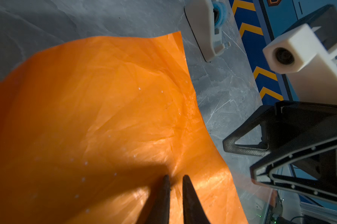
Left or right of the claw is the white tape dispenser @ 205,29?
Right, as far as I can tell.
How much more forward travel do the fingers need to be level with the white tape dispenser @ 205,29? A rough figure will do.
Approximately 0.23 metres.
